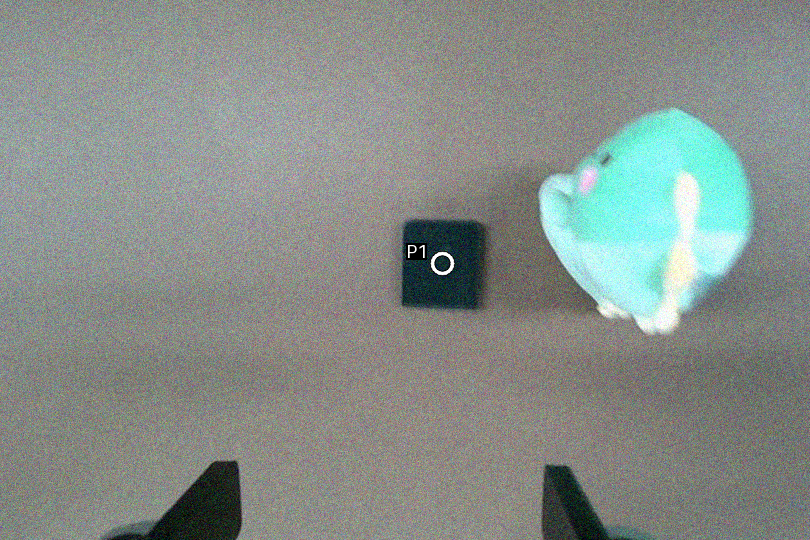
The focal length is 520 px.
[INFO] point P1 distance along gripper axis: 0.321 m
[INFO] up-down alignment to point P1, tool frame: 0.048 m up
